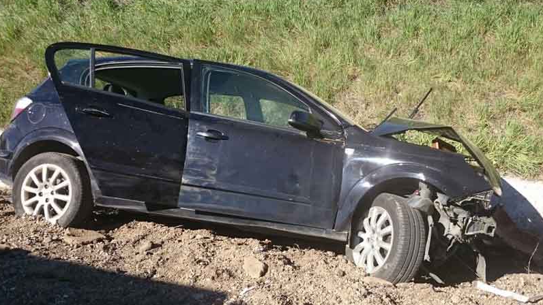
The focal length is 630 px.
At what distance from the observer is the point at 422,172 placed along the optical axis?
5.13m

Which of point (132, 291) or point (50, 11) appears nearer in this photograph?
point (132, 291)

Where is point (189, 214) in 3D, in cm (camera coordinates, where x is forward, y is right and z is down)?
(533, -68, 53)

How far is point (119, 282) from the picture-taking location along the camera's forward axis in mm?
4468

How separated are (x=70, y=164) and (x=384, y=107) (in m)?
4.46

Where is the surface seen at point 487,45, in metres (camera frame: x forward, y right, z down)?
(9.01, 3.10, -1.53)

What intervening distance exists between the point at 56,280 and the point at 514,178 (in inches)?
205

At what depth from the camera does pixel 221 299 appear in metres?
4.25

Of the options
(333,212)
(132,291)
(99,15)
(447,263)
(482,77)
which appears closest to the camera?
(132,291)

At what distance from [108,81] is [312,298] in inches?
110

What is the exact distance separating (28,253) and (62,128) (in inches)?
45.5

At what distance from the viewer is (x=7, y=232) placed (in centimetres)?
515

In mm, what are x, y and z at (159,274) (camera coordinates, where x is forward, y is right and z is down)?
(4739, -838, 916)

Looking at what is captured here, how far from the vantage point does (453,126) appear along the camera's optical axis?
8.00 m

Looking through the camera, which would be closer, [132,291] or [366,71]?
[132,291]

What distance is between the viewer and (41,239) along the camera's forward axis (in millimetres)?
5117

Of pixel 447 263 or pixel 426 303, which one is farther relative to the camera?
pixel 447 263

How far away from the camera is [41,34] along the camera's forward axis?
1055 cm

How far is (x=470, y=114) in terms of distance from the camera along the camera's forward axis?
8.11 metres

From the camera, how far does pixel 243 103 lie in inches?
217

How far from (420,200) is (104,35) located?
6.89 metres

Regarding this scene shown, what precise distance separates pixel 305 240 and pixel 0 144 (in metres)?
2.95

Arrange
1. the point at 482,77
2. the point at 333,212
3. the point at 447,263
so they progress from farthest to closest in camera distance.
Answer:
the point at 482,77, the point at 447,263, the point at 333,212
